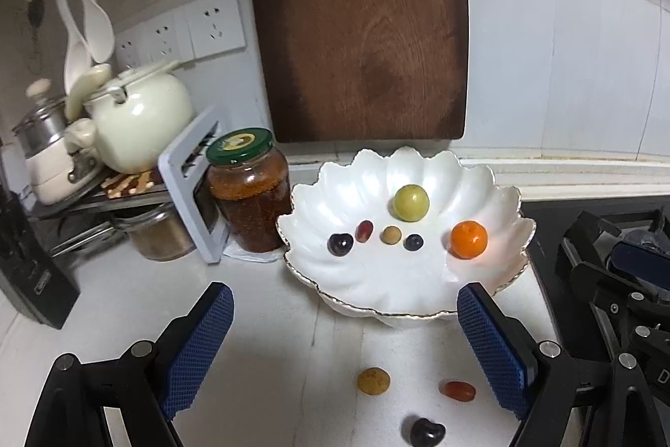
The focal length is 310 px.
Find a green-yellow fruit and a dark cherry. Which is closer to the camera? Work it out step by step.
Green-yellow fruit: at (411, 201), depth ≈ 38.7 cm
Dark cherry: at (425, 435), depth ≈ 18.1 cm
Compare the depths: 18.1 < 38.7
Closer to the camera: dark cherry
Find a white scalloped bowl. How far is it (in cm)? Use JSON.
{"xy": [400, 287], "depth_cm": 32.4}
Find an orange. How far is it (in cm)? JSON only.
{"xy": [470, 237], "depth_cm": 32.6}
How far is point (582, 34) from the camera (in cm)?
30.6
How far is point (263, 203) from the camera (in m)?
0.347
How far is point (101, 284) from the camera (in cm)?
36.5
